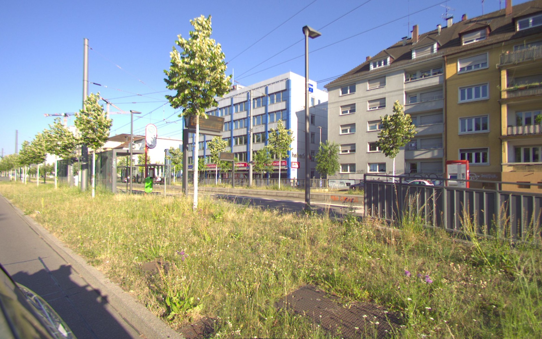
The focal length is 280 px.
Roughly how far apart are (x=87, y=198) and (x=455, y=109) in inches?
1386

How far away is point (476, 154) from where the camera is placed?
29.8m

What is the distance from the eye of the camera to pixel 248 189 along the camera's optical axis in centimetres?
2705

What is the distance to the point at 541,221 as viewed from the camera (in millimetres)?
3302

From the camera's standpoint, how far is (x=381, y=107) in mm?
36959

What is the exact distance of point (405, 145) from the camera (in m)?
18.2

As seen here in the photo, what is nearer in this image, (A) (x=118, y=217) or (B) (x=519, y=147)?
(A) (x=118, y=217)

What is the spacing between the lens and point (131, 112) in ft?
49.5

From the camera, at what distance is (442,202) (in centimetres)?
472

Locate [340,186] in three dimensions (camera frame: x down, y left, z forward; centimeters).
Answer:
(245, -1066, 4074)

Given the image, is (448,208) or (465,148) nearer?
(448,208)

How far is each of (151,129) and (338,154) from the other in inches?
1247

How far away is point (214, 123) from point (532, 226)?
10181 millimetres

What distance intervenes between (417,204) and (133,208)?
880 centimetres

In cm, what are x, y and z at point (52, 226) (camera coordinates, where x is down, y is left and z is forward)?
(148, 556, 732)

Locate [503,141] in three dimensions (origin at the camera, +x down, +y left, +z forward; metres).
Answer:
(-2.48, -21.95, 26.14)

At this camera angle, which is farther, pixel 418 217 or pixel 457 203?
pixel 418 217

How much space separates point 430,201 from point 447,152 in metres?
31.9

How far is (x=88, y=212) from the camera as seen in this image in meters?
9.93

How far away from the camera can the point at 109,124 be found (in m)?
15.3

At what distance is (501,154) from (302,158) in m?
27.7

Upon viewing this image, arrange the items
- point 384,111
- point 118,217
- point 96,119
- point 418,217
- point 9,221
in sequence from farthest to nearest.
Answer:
point 384,111, point 96,119, point 9,221, point 118,217, point 418,217

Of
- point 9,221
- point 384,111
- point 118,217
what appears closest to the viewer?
point 118,217
